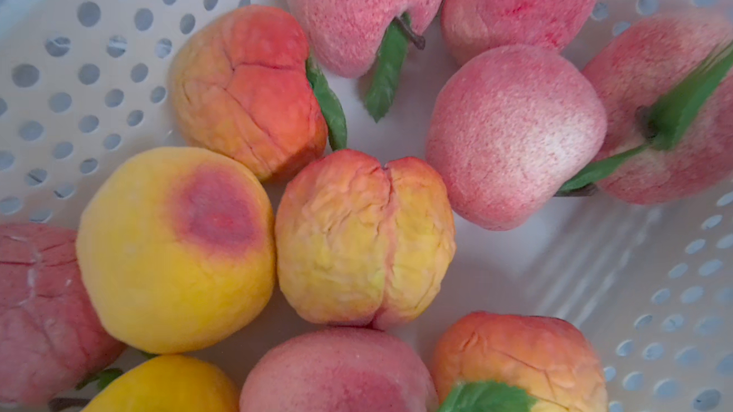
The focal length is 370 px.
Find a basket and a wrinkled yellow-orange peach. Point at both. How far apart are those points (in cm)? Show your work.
Basket: at (696, 286), depth ≈ 15.6 cm
Wrinkled yellow-orange peach: at (243, 98), depth ≈ 13.7 cm
Offset across the image ≈ 19.4 cm
Depth offset = 15.6 - 13.7 = 1.9 cm
Straight-line distance = √(offset across the image² + depth offset²) = √(19.4² + 1.9²) = 19.5 cm
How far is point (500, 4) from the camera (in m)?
0.142
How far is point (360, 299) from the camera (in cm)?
12.6
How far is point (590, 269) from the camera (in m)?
0.192
